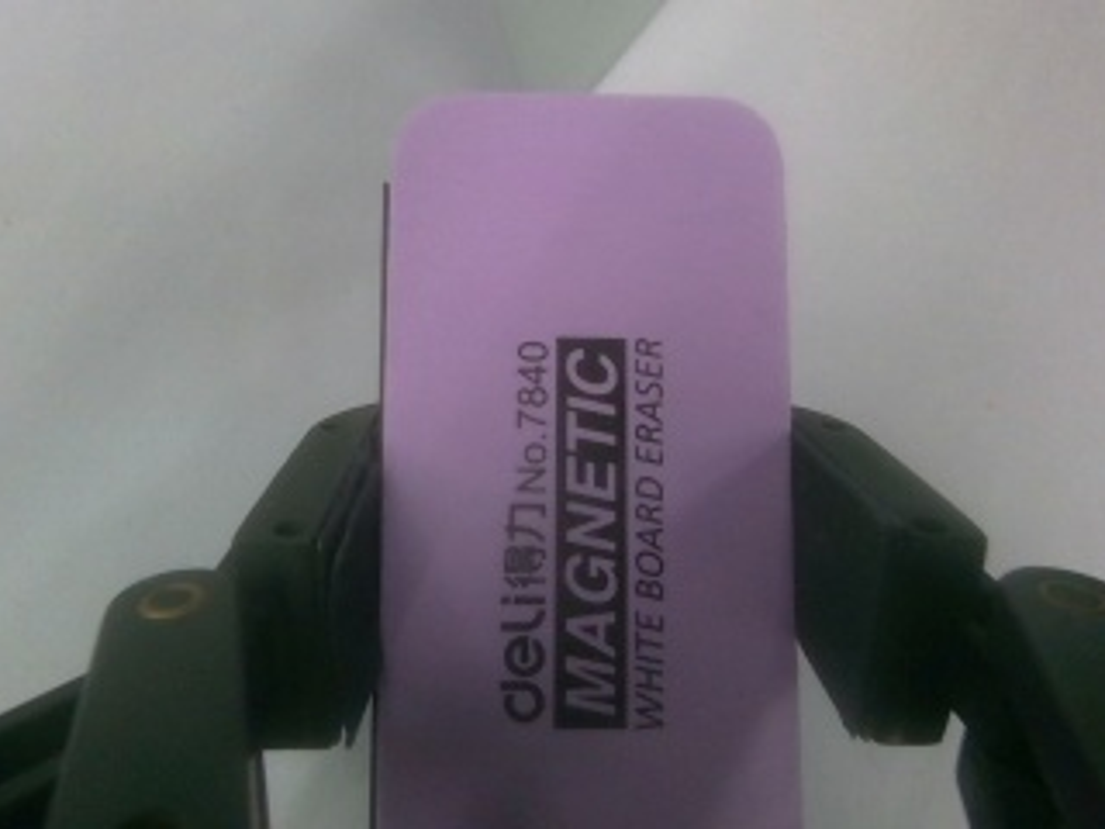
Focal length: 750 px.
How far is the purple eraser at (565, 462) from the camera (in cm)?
8.1
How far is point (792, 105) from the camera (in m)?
0.16
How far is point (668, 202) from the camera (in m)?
0.08
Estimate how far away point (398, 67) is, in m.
0.16
